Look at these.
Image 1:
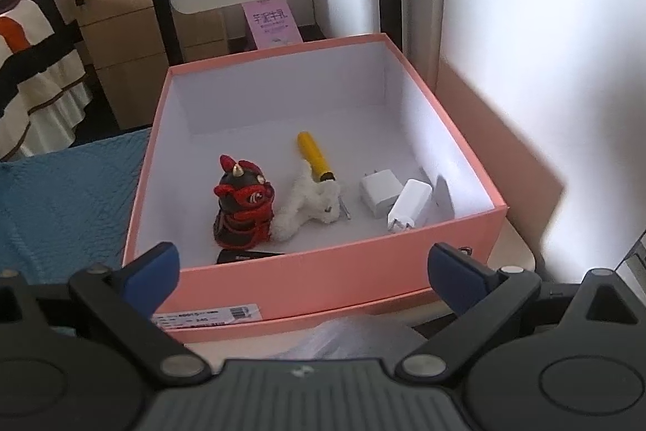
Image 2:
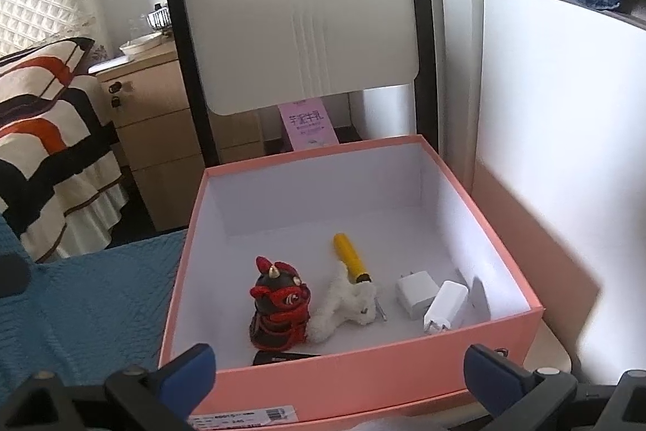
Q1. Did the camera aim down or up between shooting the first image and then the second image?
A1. Up

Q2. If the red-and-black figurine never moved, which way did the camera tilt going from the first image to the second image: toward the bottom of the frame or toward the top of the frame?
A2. Toward the top of the frame

